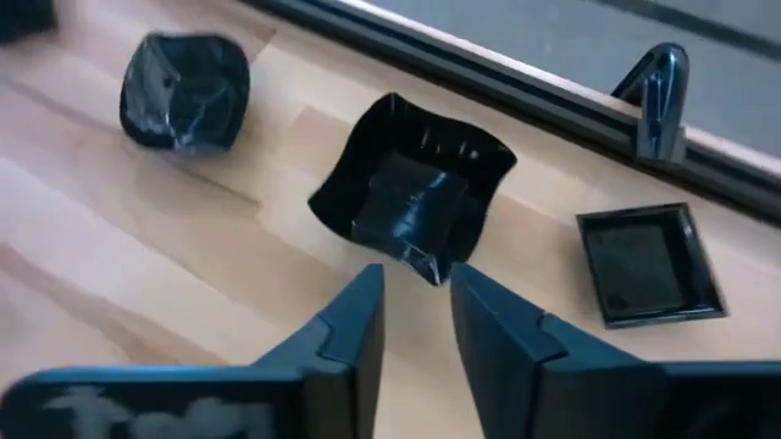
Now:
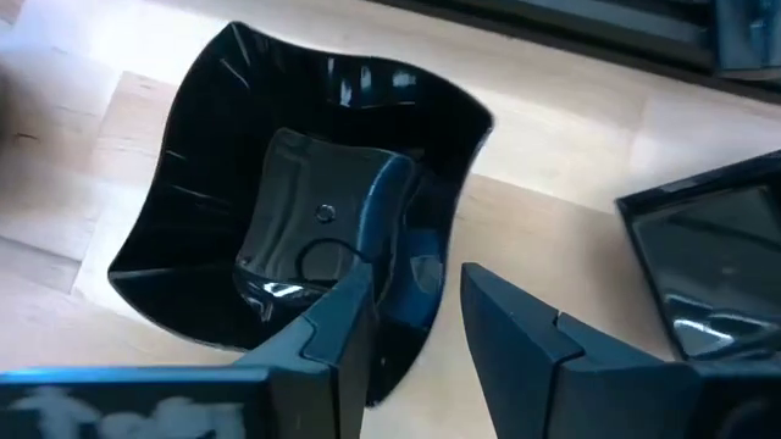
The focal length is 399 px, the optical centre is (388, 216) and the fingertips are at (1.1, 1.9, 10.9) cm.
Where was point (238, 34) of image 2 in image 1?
[393, 99]
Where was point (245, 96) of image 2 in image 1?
[383, 131]
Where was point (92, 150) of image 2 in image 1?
[279, 144]
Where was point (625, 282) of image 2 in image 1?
[577, 267]
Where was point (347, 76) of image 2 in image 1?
[437, 127]
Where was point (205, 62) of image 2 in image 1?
[373, 111]
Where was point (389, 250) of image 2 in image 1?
[444, 227]
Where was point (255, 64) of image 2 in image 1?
[395, 116]
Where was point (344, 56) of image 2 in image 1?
[446, 119]
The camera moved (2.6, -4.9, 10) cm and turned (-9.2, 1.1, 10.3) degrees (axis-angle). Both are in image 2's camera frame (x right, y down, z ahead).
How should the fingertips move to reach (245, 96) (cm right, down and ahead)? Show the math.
Match in image 1: (383, 131)
Lens distortion: small
Without the rotation = (383, 131) rotated by (9.2, -1.1, -10.3) degrees = (353, 64)
Parallax in x = 353 - 245 = 108 px
Pixels from centre = 353 - 388 = -35 px
Depth = (focal length × move right - pixels from centre × move ahead) / parallax = (399 × 2.6 - (-35) × 10) / 108 = (1037.4 - (-350)) / 108 = 1387.4 / 108 = 12.8 cm
Right of the camera = (x - centre x) × depth / focal length = (245 - 388) × 12.8 / 399 = -4.6 cm
Down from the camera = (y - centre y) × depth / focal length = (96 - 216) × 12.8 / 399 = -3.8 cm
Offset = (right, down, depth) - fingertips = (-4.6, -3.8, 12.8) - (1.1, 1.9, 10.9) = (-5.7, -5.7, 1.9) cm
Would closing now pinch that exact spot? no
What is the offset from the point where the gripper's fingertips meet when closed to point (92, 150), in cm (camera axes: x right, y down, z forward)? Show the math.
Match in image 1: (279, 144)
Lens distortion: small
Without the rotation = (279, 144) rotated by (9.2, -1.1, -10.3) degrees = (249, 98)
Parallax in x = 249 - 92 = 157 px
Pixels from centre = 249 - 388 = -139 px
Depth = (focal length × move right - pixels from centre × move ahead) / parallax = (399 × 2.6 - (-139) × 10) / 157 = (1037.4 - (-1390)) / 157 = 2427.4 / 157 = 15.5 cm
Right of the camera ≈ -11.7 cm
Down from the camera ≈ -2.6 cm
Offset = (right, down, depth) - fingertips = (-11.7, -2.6, 15.5) - (1.1, 1.9, 10.9) = (-12.8, -4.5, 4.6) cm
Would closing now pinch that exact spot? no
